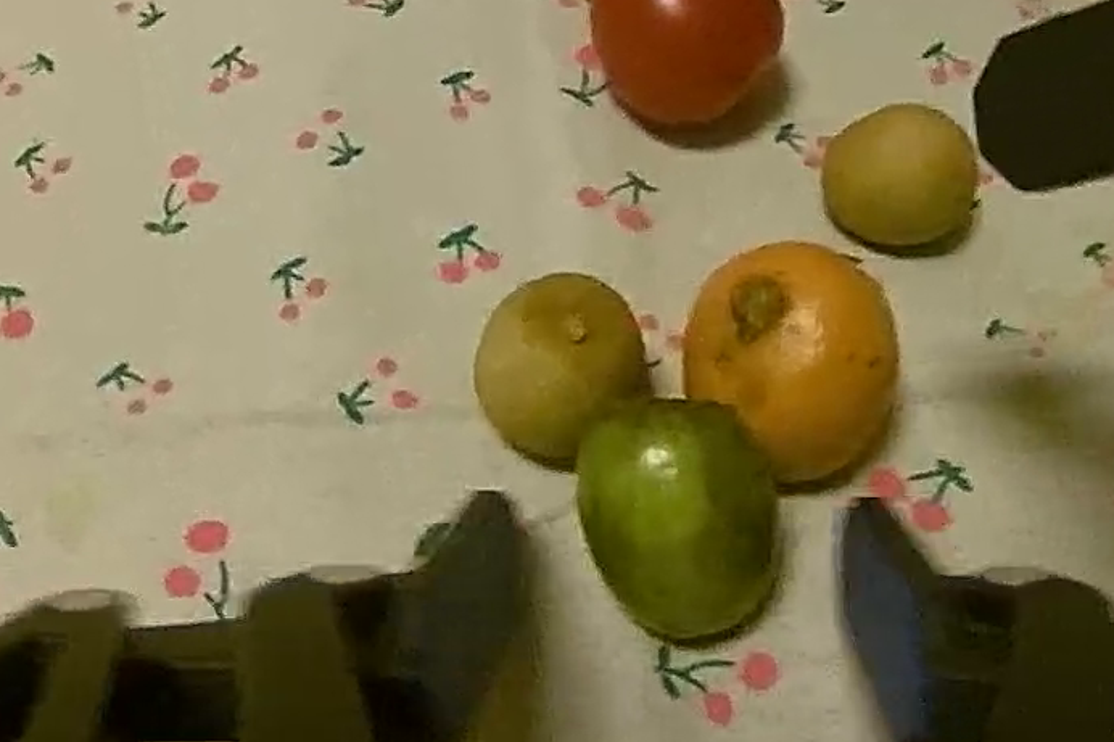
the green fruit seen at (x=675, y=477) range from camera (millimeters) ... 144
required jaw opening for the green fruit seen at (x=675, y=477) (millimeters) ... 25
